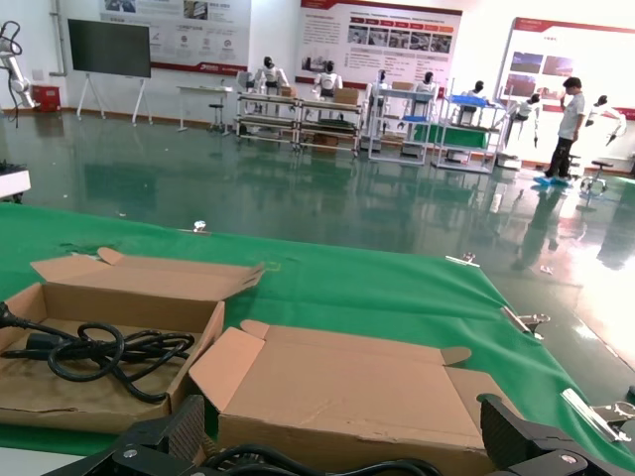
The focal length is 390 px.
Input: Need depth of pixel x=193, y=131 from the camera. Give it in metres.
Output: 6.04
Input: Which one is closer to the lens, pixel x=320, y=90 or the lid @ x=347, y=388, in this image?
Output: lid @ x=347, y=388
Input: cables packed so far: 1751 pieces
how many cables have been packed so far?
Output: 1751 pieces have been packed so far.
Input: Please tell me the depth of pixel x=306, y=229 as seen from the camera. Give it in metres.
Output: 3.11
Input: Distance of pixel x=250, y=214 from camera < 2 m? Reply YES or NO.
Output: NO
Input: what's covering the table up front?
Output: a green cloth
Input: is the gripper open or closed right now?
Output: open
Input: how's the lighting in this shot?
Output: bright, with glare on the right
